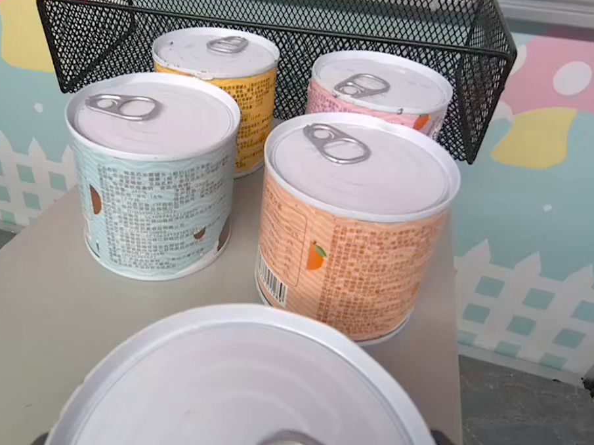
Operator: will need to grip the light blue can @ <154, 127>, how wide is it
Robot: approx. 6.5 cm
Operator: Checking: how far is the orange can @ <360, 176> from my camera right now?
Robot: approx. 16.8 cm
Operator: How much does the light blue can @ <154, 127> measure along its longest side?
Robot: approx. 9.5 cm
Operator: For the light blue can @ <154, 127> and the yellow can @ <233, 59>, whose distance to the camera is larger?
Robot: the yellow can
